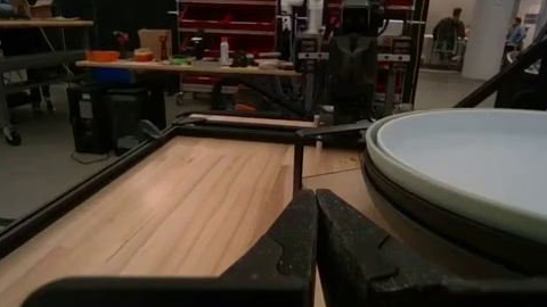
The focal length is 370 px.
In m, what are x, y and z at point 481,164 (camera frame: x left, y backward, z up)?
(-0.136, -0.235, -0.007)

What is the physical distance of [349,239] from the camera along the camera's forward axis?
0.074 metres

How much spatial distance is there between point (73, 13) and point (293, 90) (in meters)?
3.243

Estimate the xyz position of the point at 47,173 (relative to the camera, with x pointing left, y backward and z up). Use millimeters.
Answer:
(1687, -2799, -148)

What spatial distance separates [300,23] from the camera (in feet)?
9.303

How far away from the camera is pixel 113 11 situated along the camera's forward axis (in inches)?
179.27

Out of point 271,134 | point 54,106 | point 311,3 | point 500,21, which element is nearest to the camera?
point 271,134

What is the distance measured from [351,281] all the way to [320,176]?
185mm

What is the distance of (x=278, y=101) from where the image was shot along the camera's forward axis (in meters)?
2.677

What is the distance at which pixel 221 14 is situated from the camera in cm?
446.0

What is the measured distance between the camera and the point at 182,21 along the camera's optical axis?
14.825 ft

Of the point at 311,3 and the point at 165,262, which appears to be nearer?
the point at 165,262

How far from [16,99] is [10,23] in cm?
92.4

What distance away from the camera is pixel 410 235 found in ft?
0.476

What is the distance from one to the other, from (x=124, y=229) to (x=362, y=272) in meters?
0.450

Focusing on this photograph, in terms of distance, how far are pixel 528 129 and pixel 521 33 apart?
5.928 meters

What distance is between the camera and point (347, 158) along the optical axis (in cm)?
71.1

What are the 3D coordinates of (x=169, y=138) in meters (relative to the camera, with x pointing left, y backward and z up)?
(0.219, -0.786, 0.033)

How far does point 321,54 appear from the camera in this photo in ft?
1.961

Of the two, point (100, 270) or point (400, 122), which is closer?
point (400, 122)

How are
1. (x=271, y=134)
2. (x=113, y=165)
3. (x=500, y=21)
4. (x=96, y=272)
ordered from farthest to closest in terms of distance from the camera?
(x=500, y=21)
(x=271, y=134)
(x=113, y=165)
(x=96, y=272)

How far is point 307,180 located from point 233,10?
14.825 feet

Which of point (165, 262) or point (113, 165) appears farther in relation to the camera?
point (113, 165)
